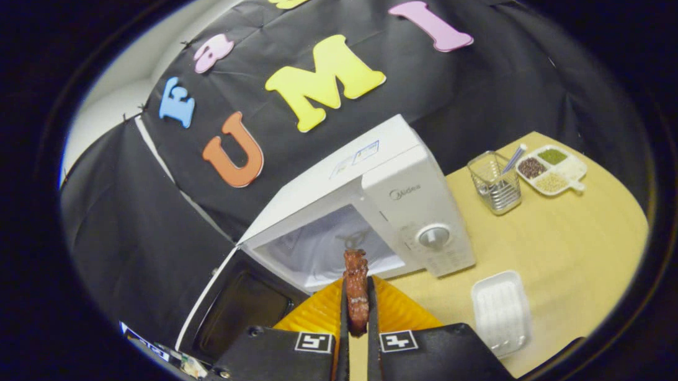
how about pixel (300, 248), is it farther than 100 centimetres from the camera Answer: No.
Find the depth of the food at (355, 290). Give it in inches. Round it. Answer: It's about 4 inches away.
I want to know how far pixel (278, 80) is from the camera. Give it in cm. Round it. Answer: 61 centimetres from the camera.
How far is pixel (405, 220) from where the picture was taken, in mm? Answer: Somewhere near 228 millimetres.
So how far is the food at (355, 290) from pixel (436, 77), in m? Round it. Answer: ~0.68 metres
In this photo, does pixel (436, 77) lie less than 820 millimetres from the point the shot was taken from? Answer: Yes.
